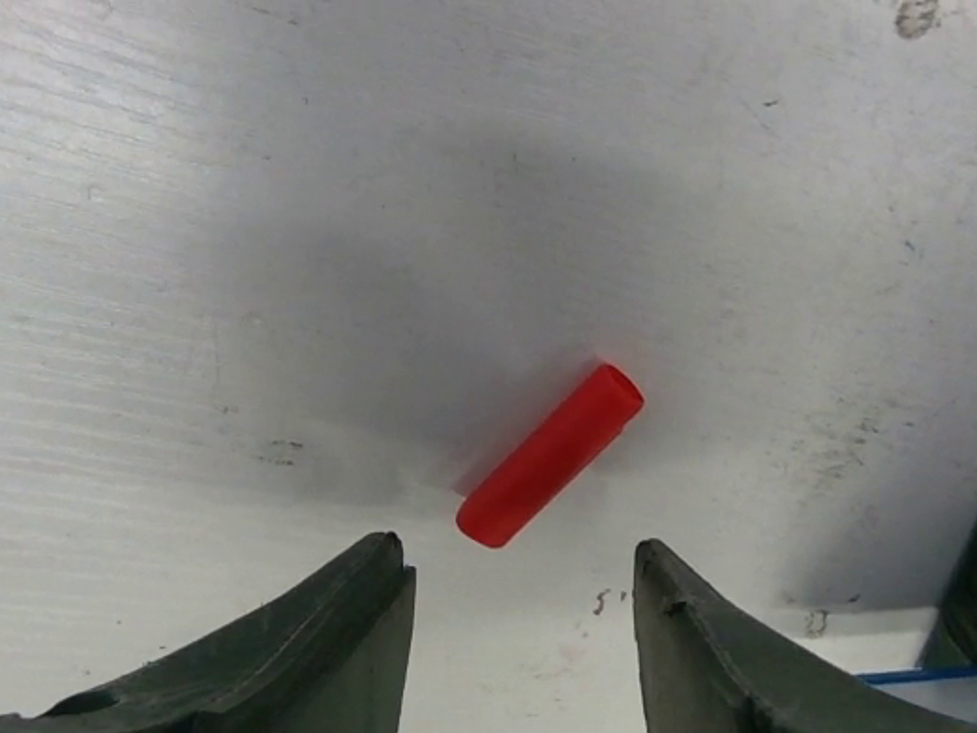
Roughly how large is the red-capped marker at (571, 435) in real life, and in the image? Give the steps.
True size ≈ 4.4 cm
Endpoints: (471, 537), (628, 379)
Size in pixels = √((628 − 471)² + (537 − 379)²) = 223 px
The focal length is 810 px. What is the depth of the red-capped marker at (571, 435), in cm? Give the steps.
Depth = focal length × true size / size in pixels = 810 × 4.4 / 223 = 16.0 cm
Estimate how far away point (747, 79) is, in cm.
12.3
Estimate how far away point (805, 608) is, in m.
0.209
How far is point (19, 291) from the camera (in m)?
0.122
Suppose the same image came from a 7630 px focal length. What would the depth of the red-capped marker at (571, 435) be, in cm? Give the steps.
Depth = focal length × true size / size in pixels = 7630 × 4.4 / 223 = 150.5 cm
